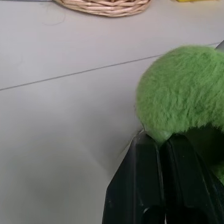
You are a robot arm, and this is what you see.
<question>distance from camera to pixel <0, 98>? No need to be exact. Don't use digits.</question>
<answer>Two hundred twenty-nine millimetres</answer>
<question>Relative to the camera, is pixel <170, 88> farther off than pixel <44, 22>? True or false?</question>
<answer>False</answer>
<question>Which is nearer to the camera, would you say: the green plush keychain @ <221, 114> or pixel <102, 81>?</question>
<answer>The green plush keychain @ <221, 114></answer>
